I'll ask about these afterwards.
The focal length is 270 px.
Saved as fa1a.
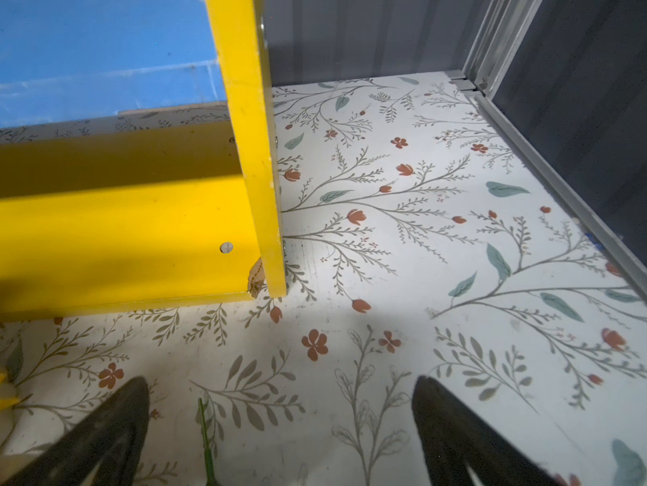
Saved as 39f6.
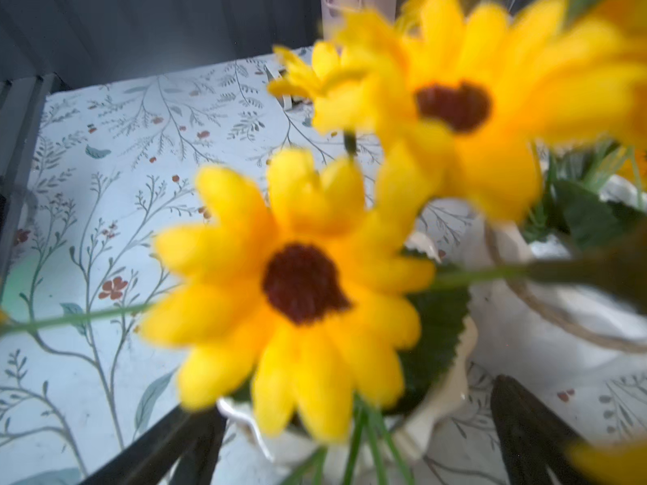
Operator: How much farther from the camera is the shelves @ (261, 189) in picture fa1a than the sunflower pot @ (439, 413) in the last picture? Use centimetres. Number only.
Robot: 4.4
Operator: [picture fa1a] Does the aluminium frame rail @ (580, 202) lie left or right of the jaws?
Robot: right
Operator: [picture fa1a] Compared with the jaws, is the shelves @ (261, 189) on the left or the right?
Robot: left
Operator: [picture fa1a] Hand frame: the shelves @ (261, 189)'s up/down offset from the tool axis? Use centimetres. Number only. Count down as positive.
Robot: -5.3
